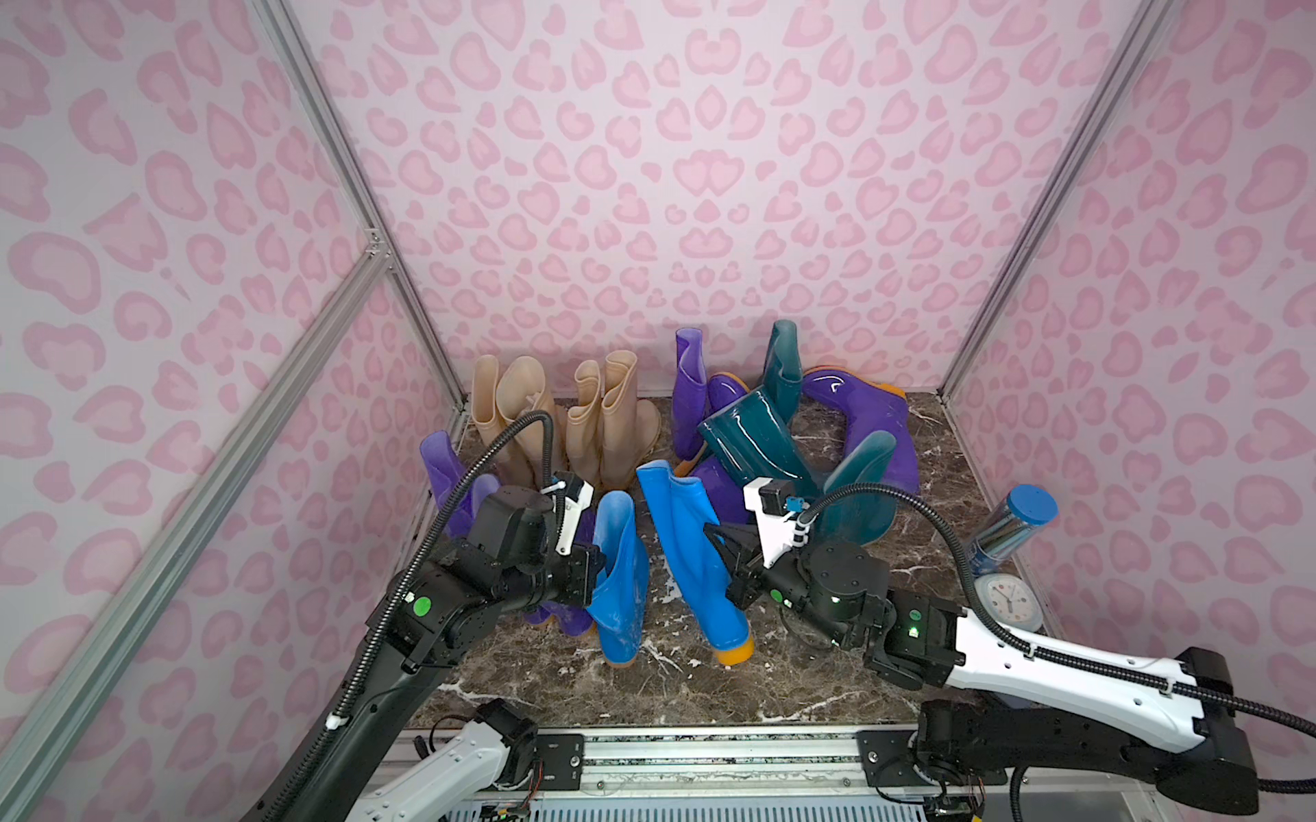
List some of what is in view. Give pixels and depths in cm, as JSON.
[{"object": "aluminium base rail", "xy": [785, 775], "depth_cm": 73.8}, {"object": "purple rain boot lying", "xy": [696, 398], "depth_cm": 90.7}, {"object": "right aluminium corner post", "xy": [1078, 165], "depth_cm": 83.7}, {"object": "blue capped clear bottle", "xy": [1025, 509], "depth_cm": 78.9}, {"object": "aluminium corner frame post", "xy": [380, 259], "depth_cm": 91.5}]
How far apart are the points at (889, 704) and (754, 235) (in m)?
0.845
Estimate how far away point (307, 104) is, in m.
0.767
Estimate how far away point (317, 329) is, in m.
0.782
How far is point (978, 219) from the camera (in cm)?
94.7
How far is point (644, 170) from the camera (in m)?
0.888
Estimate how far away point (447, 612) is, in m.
0.420
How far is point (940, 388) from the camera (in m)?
1.256
